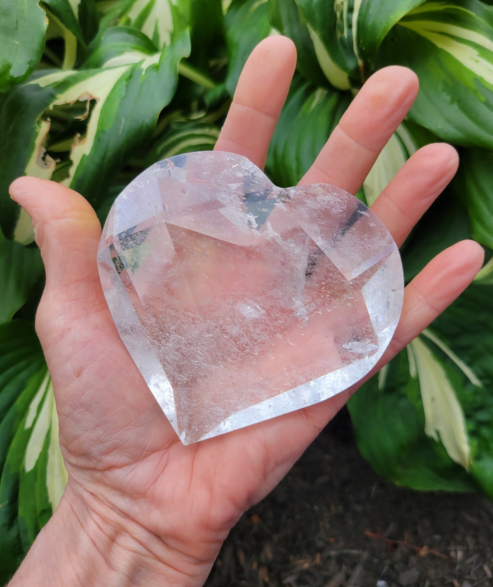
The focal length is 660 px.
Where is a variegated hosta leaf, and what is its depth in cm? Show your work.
Position in the image: (40, 466)
Opposite edges: (26, 551), (47, 375)
Span in pixels = sqrt((47 - 26)^2 + (551 - 375)^2) = 177 px
Physical span ≈ 6.9 cm
Depth = focal length * physical span / span in pixels = 660 * 6.9 / 177 = 25.7 cm
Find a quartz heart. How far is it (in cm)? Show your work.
Position in the image: (245, 290)
Opposite edges: (100, 247), (393, 330)
Span in pixels = sqrt((393 - 100)^2 + (330 - 247)^2) = 305 px
Physical span ≈ 10.3 cm
Depth = focal length * physical span / span in pixels = 660 * 10.3 / 305 = 22.3 cm
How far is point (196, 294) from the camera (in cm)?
22.3
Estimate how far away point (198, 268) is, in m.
0.223
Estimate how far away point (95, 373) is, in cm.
21.0
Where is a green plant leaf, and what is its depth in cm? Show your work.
Position in the image: (402, 432)
Opposite edges: (370, 379), (436, 489)
Span in pixels = sqrt((436 - 370)^2 + (489 - 379)^2) = 128 px
Physical span ≈ 5.1 cm
Depth = focal length * physical span / span in pixels = 660 * 5.1 / 128 = 26.3 cm
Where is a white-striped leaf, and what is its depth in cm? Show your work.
Position in the image: (440, 401)
Opposite edges: (418, 336), (464, 468)
Span in pixels = sqrt((464 - 418)^2 + (468 - 336)^2) = 140 px
Physical span ≈ 5.5 cm
Depth = focal length * physical span / span in pixels = 660 * 5.5 / 140 = 25.9 cm
